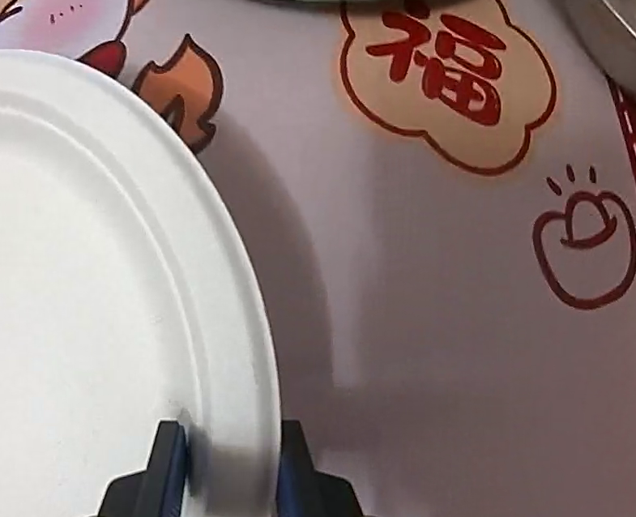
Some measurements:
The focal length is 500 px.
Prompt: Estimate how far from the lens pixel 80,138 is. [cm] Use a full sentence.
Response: From where the picture was taken, pixel 80,138 is about 12.2 centimetres away.

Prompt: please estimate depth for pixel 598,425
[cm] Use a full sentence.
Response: The distance from the camera to pixel 598,425 is 13.9 centimetres.

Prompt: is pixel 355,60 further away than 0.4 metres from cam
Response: No.

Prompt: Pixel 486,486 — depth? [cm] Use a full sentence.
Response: Pixel 486,486 appears at a camera distance of 13.5 centimetres.

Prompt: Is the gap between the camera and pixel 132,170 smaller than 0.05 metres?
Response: No.

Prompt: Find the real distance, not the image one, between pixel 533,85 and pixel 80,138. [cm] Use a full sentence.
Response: The direct distance between pixel 533,85 and pixel 80,138 works out to 15.3 centimetres.

